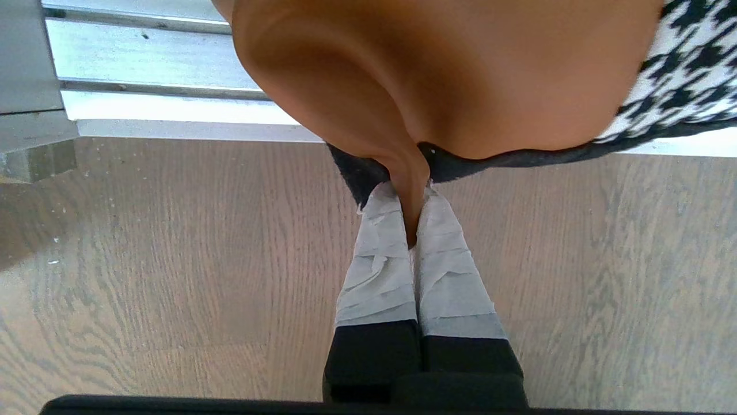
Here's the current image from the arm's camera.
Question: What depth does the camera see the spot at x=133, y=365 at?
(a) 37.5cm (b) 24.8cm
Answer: a

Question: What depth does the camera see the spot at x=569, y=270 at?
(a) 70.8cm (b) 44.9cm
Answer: b

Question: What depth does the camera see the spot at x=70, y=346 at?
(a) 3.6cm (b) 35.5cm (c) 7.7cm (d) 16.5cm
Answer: b

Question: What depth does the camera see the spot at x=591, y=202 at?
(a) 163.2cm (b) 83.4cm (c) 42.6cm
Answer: c

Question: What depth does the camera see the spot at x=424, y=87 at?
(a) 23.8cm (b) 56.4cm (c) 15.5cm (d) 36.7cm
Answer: c

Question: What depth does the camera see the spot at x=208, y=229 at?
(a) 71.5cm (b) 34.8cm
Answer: b

